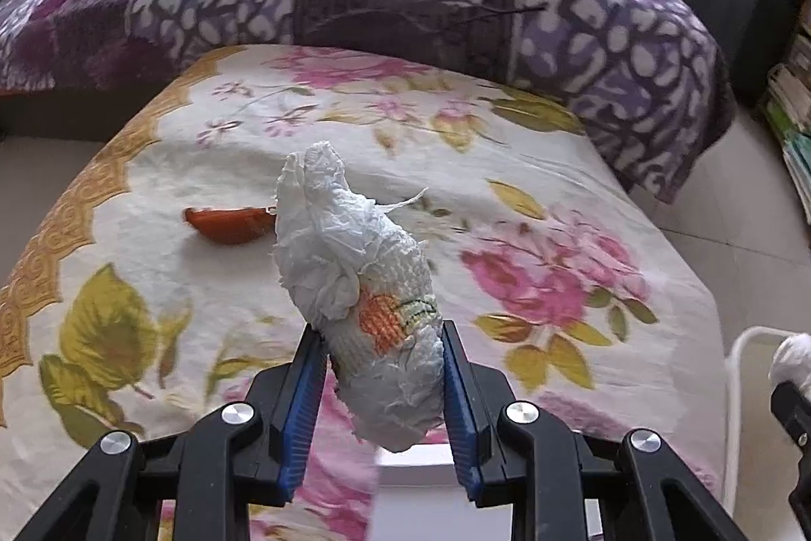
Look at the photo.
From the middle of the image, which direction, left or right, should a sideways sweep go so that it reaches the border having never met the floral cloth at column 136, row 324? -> right
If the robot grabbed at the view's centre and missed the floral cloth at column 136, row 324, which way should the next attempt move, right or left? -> left
